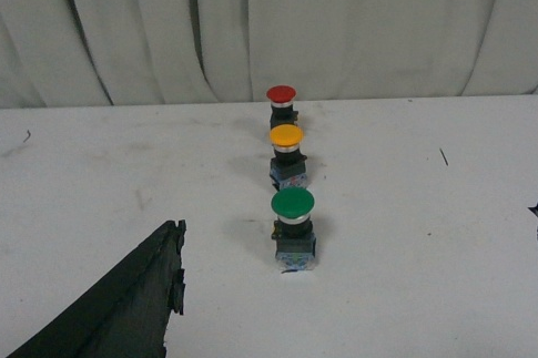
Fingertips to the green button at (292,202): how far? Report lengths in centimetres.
28.8
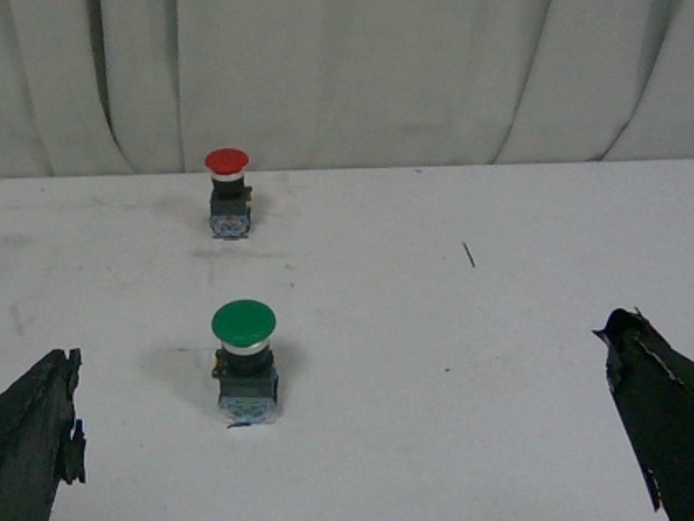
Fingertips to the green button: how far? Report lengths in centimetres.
28.8
